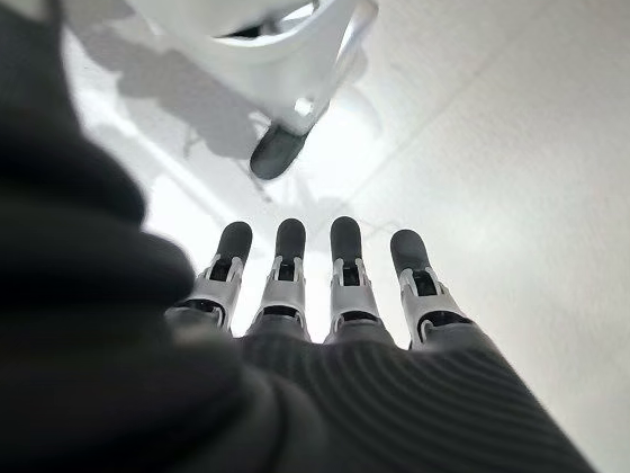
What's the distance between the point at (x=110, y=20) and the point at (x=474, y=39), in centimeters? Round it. 55 cm
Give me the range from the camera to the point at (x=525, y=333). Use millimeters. 706 mm
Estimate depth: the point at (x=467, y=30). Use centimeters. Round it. 53 cm
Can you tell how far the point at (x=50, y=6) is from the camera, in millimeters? 458 mm
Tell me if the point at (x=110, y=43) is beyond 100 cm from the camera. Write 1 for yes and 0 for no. 0
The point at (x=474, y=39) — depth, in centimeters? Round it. 53 cm
